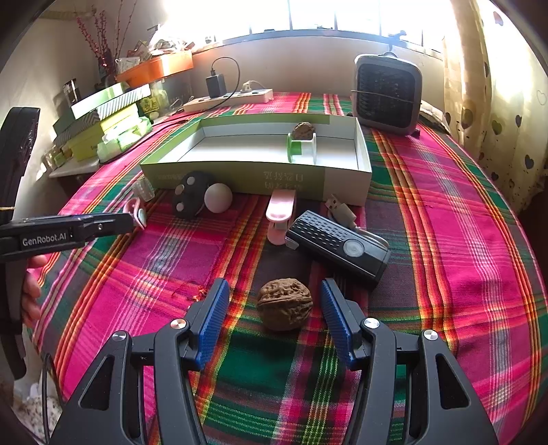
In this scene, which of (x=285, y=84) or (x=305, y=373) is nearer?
(x=305, y=373)

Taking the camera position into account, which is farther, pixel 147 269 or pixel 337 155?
pixel 337 155

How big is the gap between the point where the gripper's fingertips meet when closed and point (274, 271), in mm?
12

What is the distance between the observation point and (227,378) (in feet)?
0.296

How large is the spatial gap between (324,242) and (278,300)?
45 millimetres

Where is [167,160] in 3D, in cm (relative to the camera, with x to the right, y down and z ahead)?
(-13.8, -9.0, 24.1)

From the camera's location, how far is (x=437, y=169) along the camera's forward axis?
0.676 ft

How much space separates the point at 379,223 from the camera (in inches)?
6.12

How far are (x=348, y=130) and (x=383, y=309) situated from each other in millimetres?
232

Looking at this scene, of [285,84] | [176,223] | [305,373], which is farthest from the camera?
[285,84]

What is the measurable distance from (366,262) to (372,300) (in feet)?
0.089

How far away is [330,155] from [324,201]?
0.087m

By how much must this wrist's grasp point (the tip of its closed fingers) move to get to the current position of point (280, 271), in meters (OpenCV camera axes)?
(0.004, -0.009, 0.007)

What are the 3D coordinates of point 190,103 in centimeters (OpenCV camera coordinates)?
(-23.3, -35.8, 48.9)

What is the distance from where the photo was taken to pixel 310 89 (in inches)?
21.69

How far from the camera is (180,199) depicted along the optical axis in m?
0.179

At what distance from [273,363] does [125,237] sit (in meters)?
0.178

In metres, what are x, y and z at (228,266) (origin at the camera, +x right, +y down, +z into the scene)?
(-0.031, 0.025, 0.142)

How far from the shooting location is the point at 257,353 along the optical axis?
10.0cm

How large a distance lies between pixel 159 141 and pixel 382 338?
1.466ft

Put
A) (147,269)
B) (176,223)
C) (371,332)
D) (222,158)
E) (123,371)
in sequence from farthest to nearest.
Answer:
(222,158), (176,223), (147,269), (371,332), (123,371)

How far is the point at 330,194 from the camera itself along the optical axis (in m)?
0.167

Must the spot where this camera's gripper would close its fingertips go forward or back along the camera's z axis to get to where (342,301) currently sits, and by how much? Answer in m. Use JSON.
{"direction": "back", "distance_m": 0.040}

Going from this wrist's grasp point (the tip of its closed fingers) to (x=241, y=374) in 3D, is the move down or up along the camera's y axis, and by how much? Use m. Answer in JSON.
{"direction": "down", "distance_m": 0.041}

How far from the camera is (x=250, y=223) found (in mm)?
169

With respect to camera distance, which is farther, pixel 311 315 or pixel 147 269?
pixel 147 269

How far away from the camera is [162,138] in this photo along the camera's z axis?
362 millimetres
